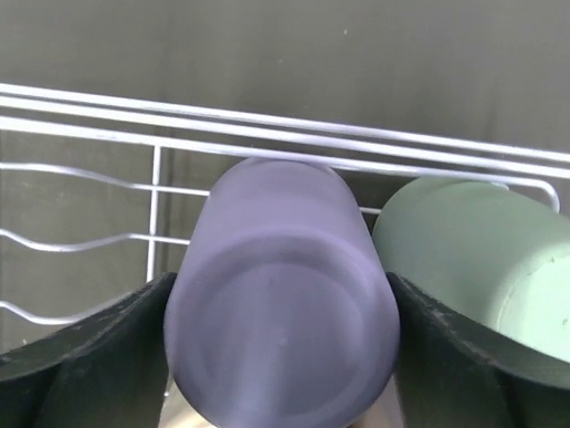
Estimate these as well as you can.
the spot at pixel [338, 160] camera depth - 23.9 centimeters
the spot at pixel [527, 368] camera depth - 6.9 centimeters
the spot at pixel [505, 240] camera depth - 14.1 centimeters
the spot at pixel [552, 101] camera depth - 24.1 centimeters
